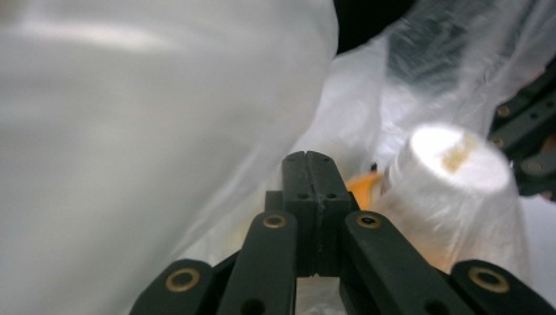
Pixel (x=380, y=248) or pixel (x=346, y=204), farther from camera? Pixel (x=346, y=204).
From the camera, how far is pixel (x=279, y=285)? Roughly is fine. Approximately 6 cm.
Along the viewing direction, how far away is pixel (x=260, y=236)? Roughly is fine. Approximately 7 cm.
